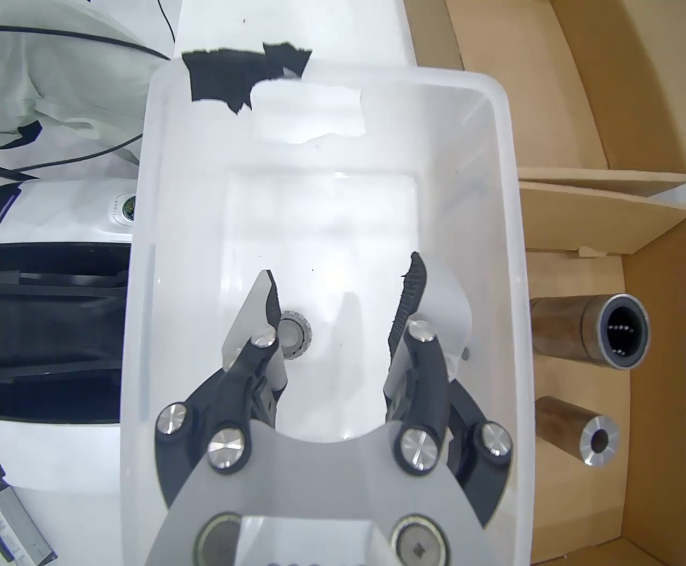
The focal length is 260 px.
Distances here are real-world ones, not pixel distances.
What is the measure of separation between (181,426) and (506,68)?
1.267ft

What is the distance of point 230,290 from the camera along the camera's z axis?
20.9cm

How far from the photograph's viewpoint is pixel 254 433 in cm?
6.1

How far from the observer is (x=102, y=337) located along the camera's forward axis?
47.0 centimetres

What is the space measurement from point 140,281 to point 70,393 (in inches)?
21.33

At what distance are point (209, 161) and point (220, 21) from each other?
0.160 m

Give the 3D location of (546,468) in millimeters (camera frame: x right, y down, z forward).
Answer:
(186, 172, 206)

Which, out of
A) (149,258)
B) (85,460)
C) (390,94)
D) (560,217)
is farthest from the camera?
(85,460)

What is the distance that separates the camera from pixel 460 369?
0.554 ft

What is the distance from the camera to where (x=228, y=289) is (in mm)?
209

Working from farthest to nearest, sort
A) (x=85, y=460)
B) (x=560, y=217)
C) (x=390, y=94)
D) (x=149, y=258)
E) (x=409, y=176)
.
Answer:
1. (x=85, y=460)
2. (x=409, y=176)
3. (x=560, y=217)
4. (x=390, y=94)
5. (x=149, y=258)

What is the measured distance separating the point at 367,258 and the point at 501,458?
0.171m

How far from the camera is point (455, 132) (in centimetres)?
17.1

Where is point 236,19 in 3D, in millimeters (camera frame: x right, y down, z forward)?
(-101, -257, 242)

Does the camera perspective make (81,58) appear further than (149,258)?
Yes

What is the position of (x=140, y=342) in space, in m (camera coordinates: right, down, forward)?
(-0.088, 0.031, 0.111)

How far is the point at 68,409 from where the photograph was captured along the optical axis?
15.61 inches

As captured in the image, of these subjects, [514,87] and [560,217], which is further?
[514,87]

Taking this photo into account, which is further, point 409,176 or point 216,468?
point 409,176

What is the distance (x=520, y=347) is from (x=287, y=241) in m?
0.175

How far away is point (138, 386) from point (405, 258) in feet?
0.643

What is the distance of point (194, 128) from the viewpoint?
16.5cm

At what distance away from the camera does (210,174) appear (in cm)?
21.9
